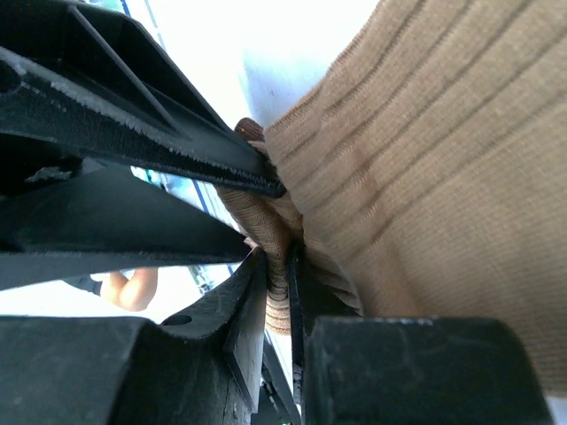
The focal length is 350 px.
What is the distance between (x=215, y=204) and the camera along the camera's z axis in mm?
330

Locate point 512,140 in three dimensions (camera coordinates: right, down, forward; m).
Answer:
(0.034, -0.011, 0.054)

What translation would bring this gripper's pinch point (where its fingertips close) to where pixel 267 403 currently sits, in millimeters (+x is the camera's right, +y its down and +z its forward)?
(-21, 199, 242)

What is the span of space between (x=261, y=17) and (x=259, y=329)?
0.103 m

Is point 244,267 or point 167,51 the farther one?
point 167,51

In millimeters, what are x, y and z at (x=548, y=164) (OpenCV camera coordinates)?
(38, -7, 50)

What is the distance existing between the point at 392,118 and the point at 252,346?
71 mm

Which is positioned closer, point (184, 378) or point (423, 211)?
point (184, 378)

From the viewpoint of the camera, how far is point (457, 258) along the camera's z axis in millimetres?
70

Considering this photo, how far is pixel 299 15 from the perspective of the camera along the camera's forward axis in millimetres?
96

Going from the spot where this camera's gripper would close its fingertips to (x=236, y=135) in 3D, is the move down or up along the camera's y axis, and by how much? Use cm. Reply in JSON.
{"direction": "up", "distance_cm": 4.5}

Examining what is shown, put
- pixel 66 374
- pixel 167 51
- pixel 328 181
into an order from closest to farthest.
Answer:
pixel 66 374 < pixel 328 181 < pixel 167 51

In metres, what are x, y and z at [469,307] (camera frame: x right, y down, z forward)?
(0.037, 0.020, 0.072)

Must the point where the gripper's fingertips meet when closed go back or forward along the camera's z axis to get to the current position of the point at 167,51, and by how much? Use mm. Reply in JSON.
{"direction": "forward", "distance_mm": 105}

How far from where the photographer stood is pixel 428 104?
0.206ft

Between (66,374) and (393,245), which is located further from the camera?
(393,245)

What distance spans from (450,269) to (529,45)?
0.142ft

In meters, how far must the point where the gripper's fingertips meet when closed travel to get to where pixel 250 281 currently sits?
0.045

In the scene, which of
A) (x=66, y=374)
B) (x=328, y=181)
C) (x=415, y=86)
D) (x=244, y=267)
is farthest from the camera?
(x=244, y=267)

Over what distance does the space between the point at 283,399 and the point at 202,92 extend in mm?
333

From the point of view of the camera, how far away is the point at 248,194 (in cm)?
12.6

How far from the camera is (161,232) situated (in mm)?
118

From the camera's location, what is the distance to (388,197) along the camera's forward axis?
0.078 m

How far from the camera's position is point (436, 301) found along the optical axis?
78 millimetres

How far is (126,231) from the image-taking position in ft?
0.364
